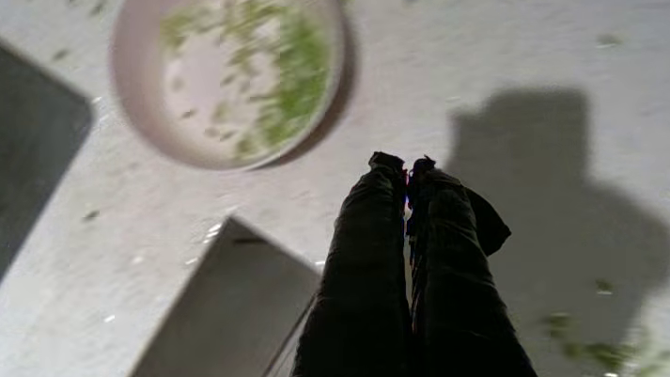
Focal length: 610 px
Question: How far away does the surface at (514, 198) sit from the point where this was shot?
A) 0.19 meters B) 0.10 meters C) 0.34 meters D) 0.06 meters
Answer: C) 0.34 meters

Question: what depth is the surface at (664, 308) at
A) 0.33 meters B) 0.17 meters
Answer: A) 0.33 meters

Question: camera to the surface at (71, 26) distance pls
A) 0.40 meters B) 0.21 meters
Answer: A) 0.40 meters

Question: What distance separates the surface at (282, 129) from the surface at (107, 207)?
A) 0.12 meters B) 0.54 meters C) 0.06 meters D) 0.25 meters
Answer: A) 0.12 meters

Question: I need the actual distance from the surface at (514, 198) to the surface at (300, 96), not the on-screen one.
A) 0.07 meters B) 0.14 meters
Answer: B) 0.14 meters

